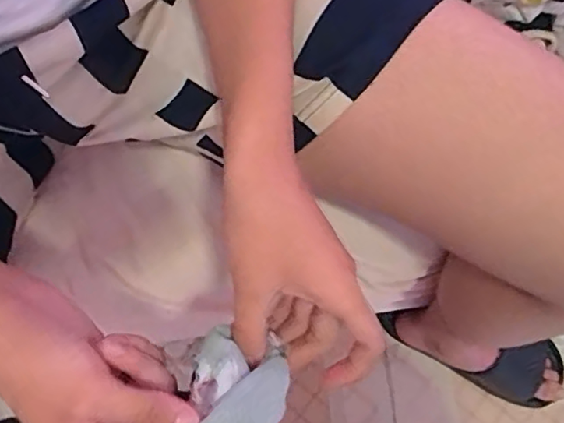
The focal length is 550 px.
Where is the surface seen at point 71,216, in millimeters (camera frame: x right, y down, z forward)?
(-181, 4, 465)

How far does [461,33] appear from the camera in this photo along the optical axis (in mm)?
336

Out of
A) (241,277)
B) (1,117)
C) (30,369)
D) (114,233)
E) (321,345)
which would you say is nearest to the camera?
(30,369)

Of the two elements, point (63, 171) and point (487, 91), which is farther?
point (63, 171)

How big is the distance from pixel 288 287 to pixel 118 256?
209 millimetres

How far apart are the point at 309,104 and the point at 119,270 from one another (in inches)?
8.82

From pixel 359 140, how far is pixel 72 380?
217mm

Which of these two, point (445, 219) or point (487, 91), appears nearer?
point (487, 91)

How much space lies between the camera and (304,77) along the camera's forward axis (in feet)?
1.142

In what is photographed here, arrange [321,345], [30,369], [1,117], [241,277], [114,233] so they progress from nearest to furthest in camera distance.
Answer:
[30,369], [241,277], [321,345], [1,117], [114,233]

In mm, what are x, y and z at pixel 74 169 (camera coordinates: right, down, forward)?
(-179, -36, 469)

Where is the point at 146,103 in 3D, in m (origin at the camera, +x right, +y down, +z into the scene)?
(-0.098, -0.078, 0.397)

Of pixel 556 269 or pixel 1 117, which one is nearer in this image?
pixel 556 269

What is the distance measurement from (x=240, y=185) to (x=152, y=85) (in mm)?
138

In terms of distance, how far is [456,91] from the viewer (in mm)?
327

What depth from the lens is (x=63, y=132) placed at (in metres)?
0.397

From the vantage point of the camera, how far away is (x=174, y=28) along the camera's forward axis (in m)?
0.383

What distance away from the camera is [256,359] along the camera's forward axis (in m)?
0.322

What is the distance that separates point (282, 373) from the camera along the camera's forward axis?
31.4 centimetres

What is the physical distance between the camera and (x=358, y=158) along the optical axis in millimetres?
364

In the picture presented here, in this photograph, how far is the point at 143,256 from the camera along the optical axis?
0.467 metres

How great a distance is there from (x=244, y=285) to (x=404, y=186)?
0.423ft

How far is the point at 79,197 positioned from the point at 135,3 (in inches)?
7.31
